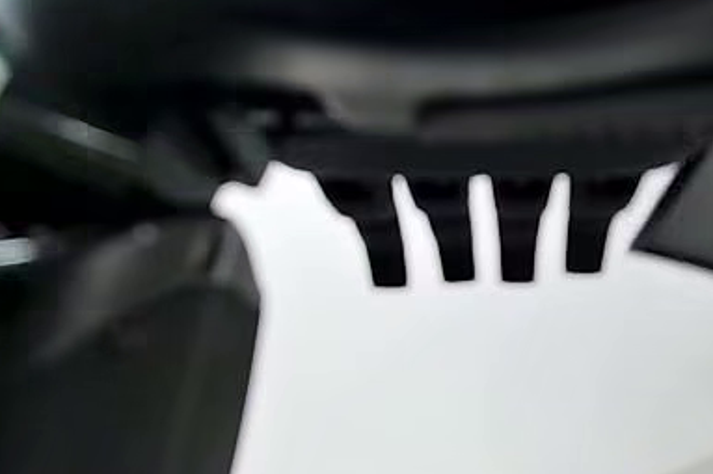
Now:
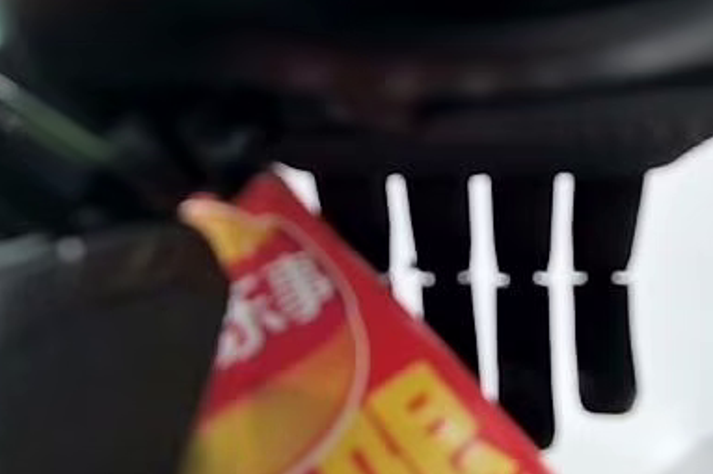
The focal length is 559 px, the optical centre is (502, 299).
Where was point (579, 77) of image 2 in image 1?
on the gripper
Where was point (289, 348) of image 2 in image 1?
out of view
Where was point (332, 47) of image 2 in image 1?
on the gripper
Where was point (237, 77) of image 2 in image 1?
on the gripper
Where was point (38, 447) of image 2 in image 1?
on the gripper
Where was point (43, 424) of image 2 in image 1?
on the gripper
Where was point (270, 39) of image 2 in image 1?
on the gripper
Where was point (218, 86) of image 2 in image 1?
on the gripper
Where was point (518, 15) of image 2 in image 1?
on the gripper
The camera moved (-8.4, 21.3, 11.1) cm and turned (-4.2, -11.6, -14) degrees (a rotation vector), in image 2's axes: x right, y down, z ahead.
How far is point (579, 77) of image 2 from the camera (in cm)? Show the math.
Match in image 1: it moves with the camera, so can't triangulate
Depth ≈ 5.8 cm
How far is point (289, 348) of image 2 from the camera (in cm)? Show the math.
Match in image 1: out of view, so can't triangulate
Depth ≈ 8.4 cm
